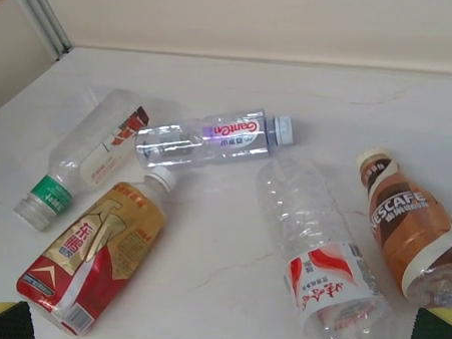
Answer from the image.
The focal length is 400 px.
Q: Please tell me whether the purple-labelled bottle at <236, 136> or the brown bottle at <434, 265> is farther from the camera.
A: I think the purple-labelled bottle.
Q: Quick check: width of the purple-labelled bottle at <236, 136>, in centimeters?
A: Around 5.3 cm, I'd say.
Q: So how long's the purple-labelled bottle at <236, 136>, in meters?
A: Roughly 0.179 m at its longest.
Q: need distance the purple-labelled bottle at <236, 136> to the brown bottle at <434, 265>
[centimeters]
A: About 23.3 cm, straight-line.
